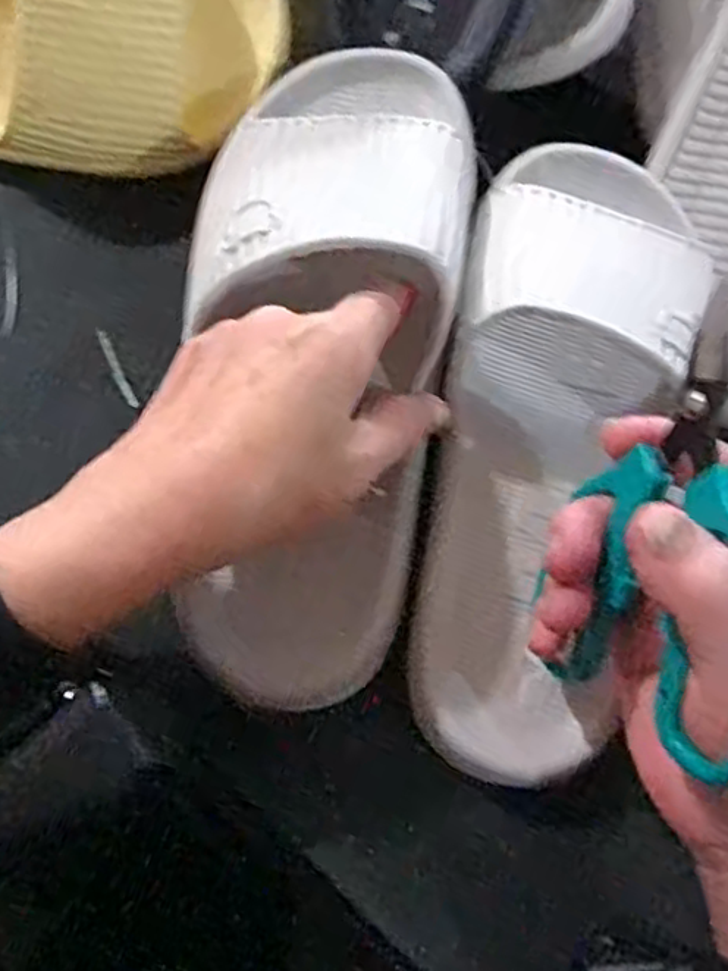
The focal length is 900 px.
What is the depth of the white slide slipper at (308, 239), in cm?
35.0
